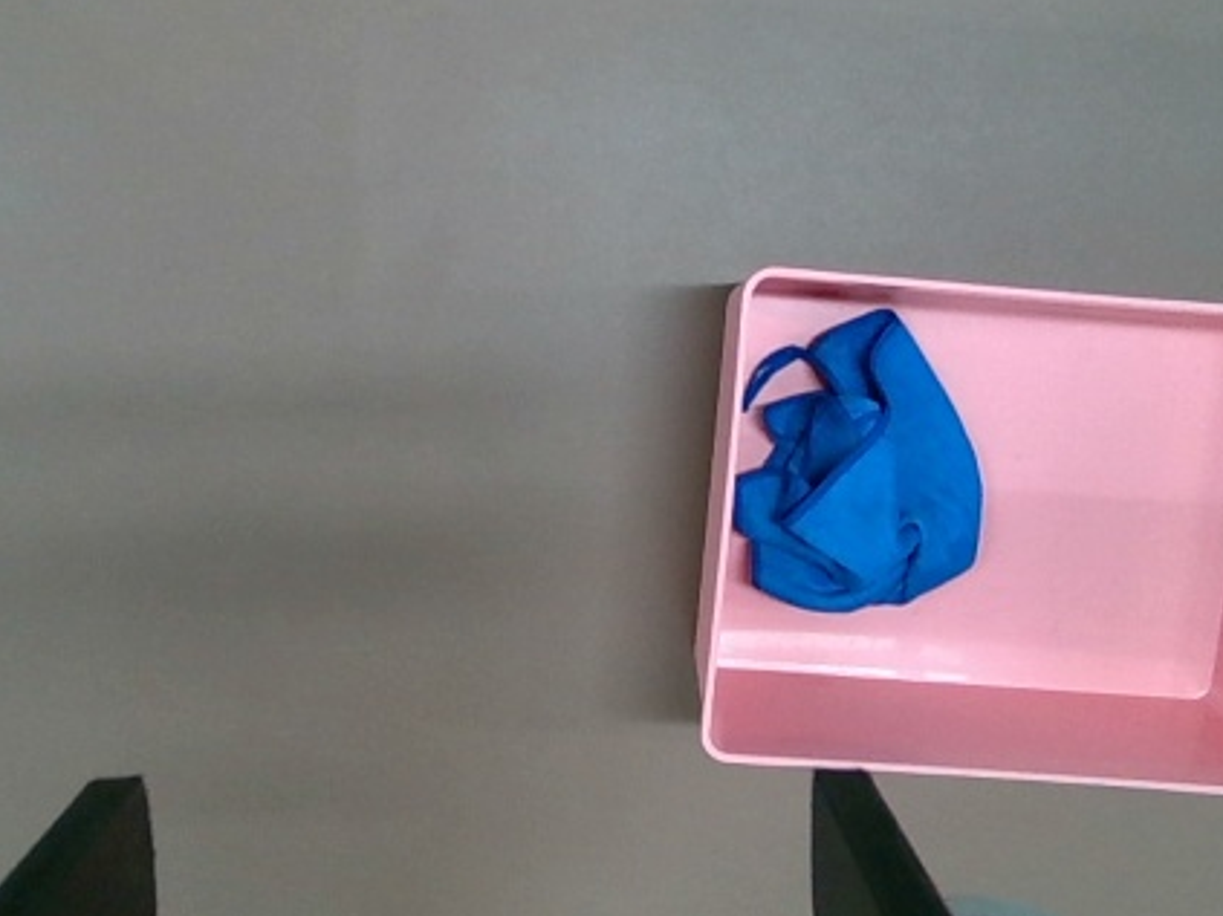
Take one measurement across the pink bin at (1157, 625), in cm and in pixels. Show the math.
True size ≈ 25.7 cm
Edges: (1035, 776), (1074, 295)
Apparent size = √((1074 − 1035)² + (776 − 295)²) = 483 px
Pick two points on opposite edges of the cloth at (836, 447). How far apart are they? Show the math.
True size ≈ 15.1 cm
Edges: (795, 345), (898, 603)
Apparent size = √((898 − 795)² + (603 − 345)²) = 278 px
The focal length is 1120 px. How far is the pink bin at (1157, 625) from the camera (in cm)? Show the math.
Depth = focal length × true size / apparent size = 1120 × 25.7 / 483 = 59.6 cm
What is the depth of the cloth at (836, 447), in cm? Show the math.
Depth = focal length × true size / apparent size = 1120 × 15.1 / 278 = 60.8 cm
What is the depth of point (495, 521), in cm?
63.3
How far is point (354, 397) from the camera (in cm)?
62.3
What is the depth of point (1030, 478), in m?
0.63
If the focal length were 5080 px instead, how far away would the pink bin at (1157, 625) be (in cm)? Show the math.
Depth = focal length × true size / apparent size = 5080 × 25.7 / 483 = 270.3 cm
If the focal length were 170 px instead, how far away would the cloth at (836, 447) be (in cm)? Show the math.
Depth = focal length × true size / apparent size = 170 × 15.1 / 278 = 9.2 cm
